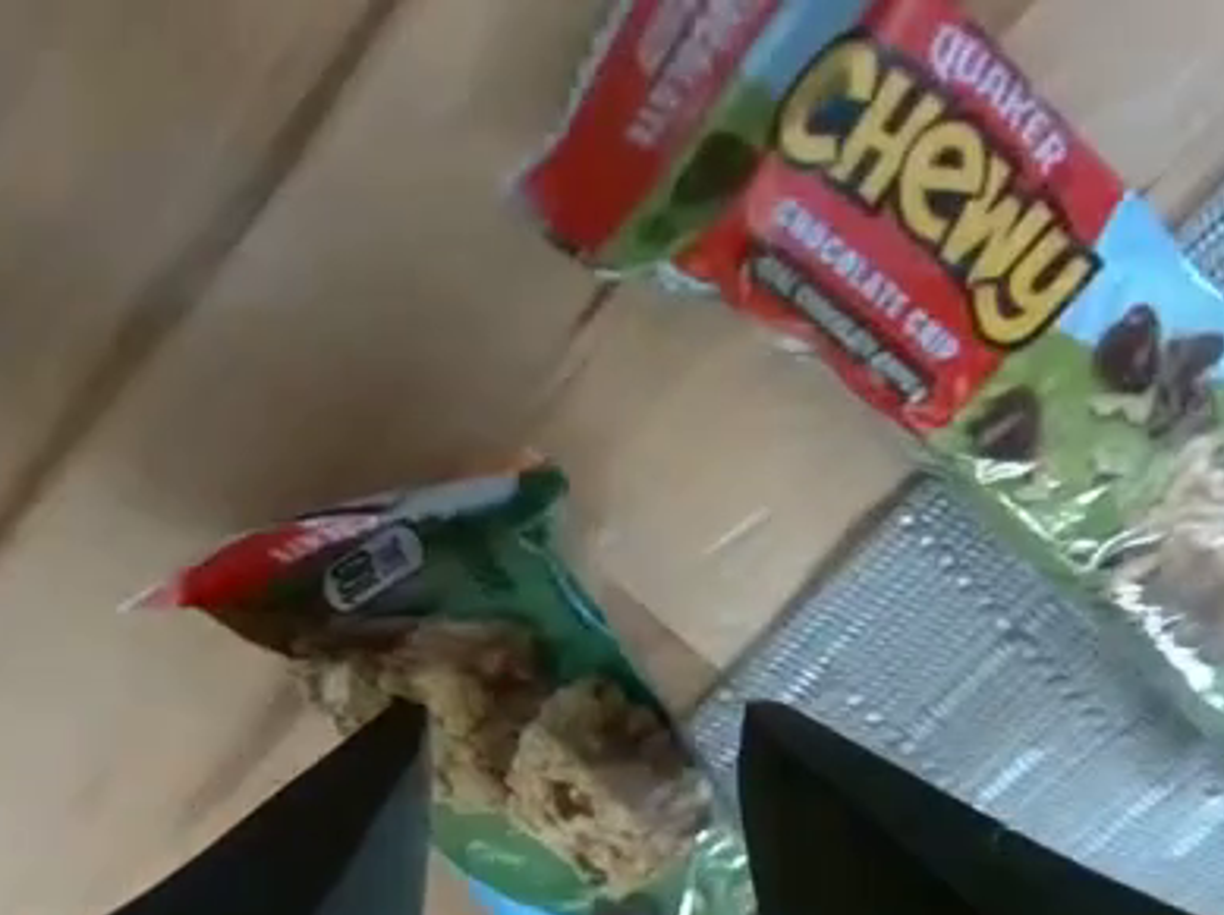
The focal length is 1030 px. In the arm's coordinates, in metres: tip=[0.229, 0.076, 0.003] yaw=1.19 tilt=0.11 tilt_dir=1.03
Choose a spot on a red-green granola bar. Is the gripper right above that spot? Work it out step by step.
Red-green granola bar: at (517, 740)
Going straight down, the gripper lands at: (579, 719)
Error right in the image ≈ -0.007 m
Error up in the image ≈ -0.002 m
Image right, in the arm's axes = (cos(yaw), sin(yaw)) = (cos(1.19), sin(1.19)) = (0.372, 0.928)
Image up, in the arm's axes = (-sin(yaw), cos(yaw)) = (-0.928, 0.372)
Move = error right × image right + error up × image up = -0.007 × (0.372, 0.928) + (-0.002) × (-0.928, 0.372) = (-0.001, -0.007) m
Target = tip + move = (0.229, 0.076) + (-0.001, -0.007) = (0.228, 0.069) m
Distance to move = √((-0.001)² + (-0.007)²) = 0.007 m
Lined up (within 0.02 m)? 0.007 < 0.02, so yes
